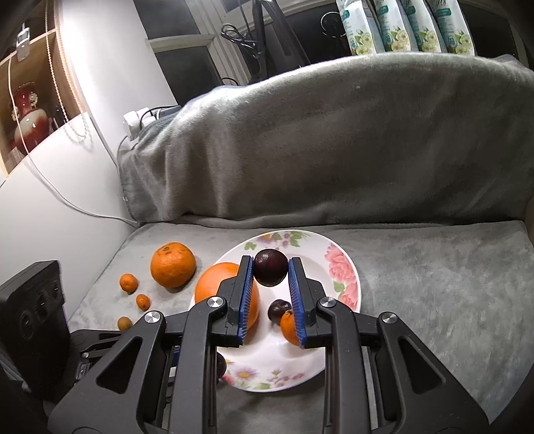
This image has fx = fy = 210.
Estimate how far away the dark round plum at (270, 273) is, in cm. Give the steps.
True size: about 2.4 cm
Endpoints: (270, 248), (270, 287)
Size in the image = 287 - 248 = 39 px
Distance = focal length * true size / size in the image = 210 * 2.4 / 39 = 12.9 cm
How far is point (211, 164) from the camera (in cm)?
29.7
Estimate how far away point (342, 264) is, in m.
0.18
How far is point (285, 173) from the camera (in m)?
0.24
